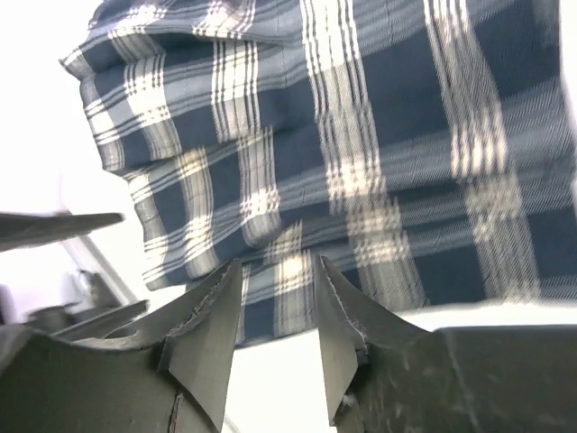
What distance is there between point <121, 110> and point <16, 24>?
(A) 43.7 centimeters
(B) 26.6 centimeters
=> (A) 43.7 centimeters
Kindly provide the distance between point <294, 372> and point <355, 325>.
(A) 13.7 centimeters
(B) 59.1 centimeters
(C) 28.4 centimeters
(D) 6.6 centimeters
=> (C) 28.4 centimeters
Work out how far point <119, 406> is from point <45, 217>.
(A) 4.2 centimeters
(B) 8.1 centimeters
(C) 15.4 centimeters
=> (C) 15.4 centimeters
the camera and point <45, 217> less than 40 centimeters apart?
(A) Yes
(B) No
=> (A) Yes
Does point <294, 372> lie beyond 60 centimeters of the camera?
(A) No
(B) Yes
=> (A) No
